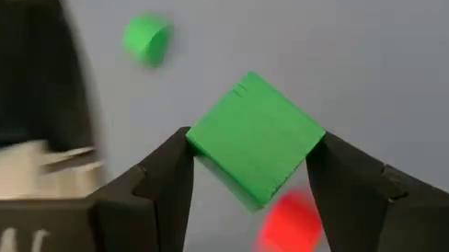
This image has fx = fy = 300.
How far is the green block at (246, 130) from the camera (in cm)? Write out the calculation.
Physical span ~ 2.9 cm
Edges: (217, 102), (291, 174)
Apparent span = sqrt((291 - 217)**2 + (174 - 102)**2) = 103 px
Depth = focal length * physical span / apparent span = 300 * 2.9 / 103 = 8.4 cm
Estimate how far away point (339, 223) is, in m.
0.08
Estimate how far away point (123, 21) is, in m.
0.29
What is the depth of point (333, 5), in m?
0.18
